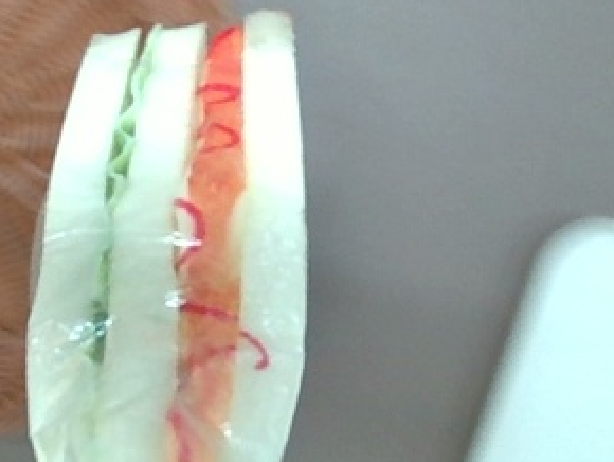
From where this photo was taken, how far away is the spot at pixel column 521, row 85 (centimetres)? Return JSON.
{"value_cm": 43.8}
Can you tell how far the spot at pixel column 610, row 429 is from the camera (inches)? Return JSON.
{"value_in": 18.5}
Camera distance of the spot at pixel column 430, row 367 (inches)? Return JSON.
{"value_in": 18.0}
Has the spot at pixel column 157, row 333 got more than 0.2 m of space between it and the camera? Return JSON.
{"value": false}
